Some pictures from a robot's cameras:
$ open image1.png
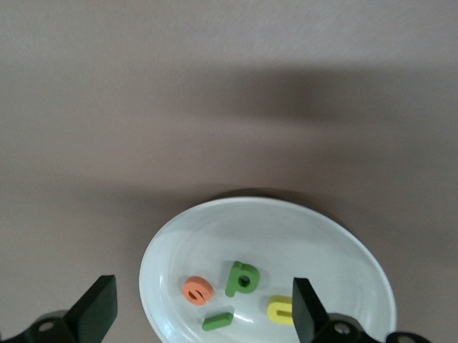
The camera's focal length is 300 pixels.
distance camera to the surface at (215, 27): 0.19 m.
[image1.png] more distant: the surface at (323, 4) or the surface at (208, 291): The surface at (208, 291).
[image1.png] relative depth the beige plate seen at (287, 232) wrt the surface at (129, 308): -0.08 m.
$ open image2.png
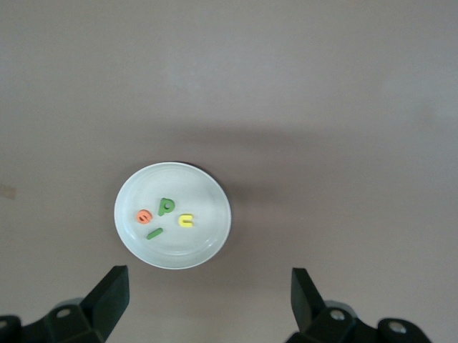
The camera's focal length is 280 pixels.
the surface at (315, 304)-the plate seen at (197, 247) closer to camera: The surface at (315, 304).
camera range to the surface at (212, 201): 0.49 m.
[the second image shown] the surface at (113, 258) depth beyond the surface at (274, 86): 0.07 m.
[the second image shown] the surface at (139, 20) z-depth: 0.42 m.
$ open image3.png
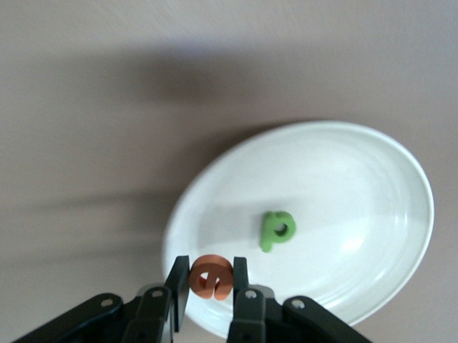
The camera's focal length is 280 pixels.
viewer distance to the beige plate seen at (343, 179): 0.20 m.
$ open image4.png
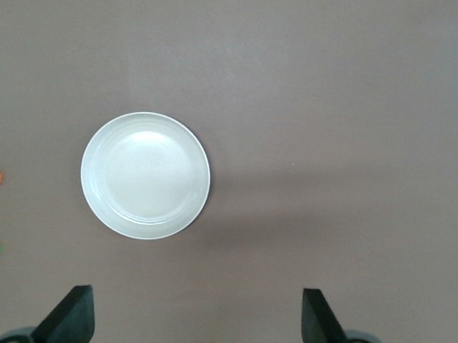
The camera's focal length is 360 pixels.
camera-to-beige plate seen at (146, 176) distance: 0.56 m.
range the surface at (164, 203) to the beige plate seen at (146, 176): 0.05 m.
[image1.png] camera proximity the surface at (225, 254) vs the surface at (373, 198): The surface at (373, 198).
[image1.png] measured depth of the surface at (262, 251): 0.24 m.
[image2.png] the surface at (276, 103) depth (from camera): 0.45 m.
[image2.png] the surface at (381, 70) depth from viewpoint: 0.44 m.
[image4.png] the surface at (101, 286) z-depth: 0.60 m.
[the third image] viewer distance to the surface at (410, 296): 0.27 m.
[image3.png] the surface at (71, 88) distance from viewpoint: 0.16 m.
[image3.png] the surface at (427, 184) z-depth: 0.19 m.
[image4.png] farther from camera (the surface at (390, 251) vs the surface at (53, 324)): The surface at (390, 251).
